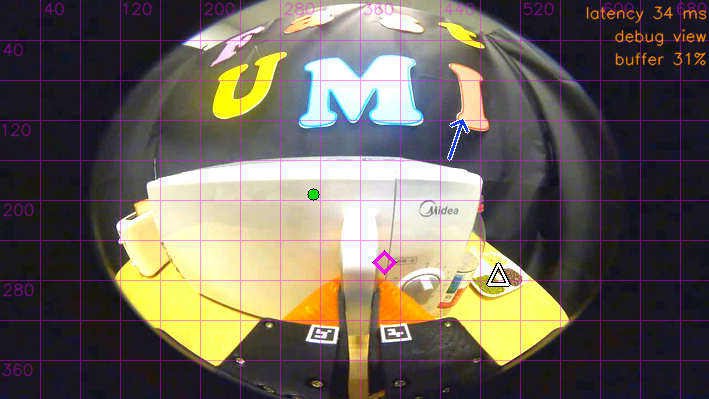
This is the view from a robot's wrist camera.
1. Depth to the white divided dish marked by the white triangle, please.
0.256 m
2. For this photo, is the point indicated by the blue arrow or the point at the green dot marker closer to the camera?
the point at the green dot marker
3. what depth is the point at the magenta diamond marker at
0.124 m
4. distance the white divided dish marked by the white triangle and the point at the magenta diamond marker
0.309 m
